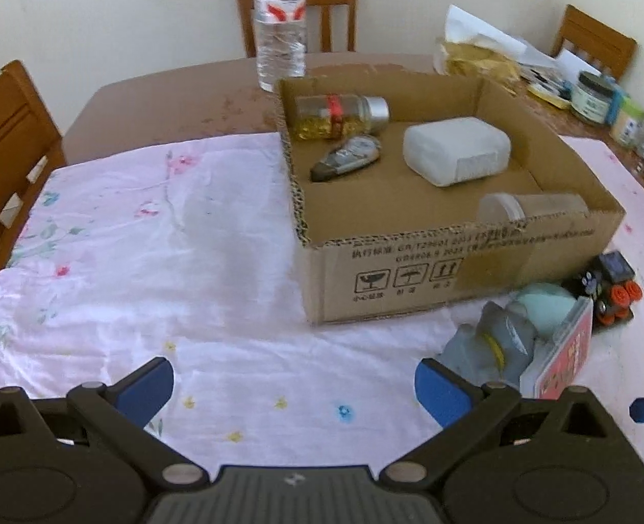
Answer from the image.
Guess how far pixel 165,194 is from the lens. around 33.5 cm
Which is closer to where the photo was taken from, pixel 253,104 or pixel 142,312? pixel 142,312
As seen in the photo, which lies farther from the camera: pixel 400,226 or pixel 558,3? pixel 558,3
